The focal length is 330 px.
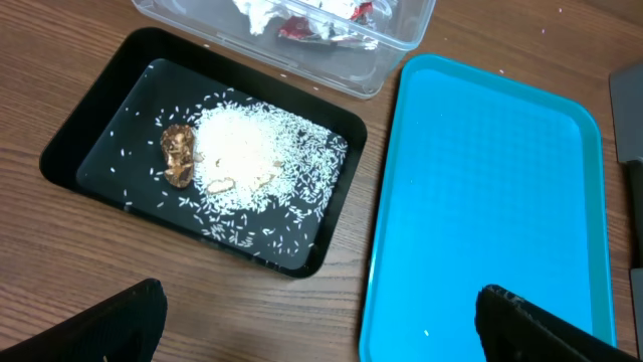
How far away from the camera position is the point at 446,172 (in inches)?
16.02

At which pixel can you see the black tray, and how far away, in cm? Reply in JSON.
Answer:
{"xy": [70, 151], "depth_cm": 30.6}

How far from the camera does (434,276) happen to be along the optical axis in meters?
0.368

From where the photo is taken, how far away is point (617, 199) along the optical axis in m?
0.452

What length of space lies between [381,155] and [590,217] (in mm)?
296

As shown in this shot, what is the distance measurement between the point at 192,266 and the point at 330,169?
6.98 inches

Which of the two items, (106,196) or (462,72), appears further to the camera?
(462,72)

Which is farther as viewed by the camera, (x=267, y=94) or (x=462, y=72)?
(x=462, y=72)

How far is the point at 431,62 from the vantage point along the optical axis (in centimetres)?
43.8

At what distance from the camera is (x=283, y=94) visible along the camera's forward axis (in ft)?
1.186

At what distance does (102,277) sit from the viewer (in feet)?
0.996

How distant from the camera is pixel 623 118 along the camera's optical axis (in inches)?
18.91

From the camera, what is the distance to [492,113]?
1.463 ft

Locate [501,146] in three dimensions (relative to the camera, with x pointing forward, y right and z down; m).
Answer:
(0.434, 0.239, -0.048)

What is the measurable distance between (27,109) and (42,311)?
7.89 inches

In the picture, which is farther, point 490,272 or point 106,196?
point 490,272

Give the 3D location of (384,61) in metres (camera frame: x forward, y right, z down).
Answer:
(0.356, 0.067, -0.131)

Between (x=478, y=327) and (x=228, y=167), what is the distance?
29.9 cm

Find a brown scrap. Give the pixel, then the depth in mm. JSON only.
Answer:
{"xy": [178, 154], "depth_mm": 323}
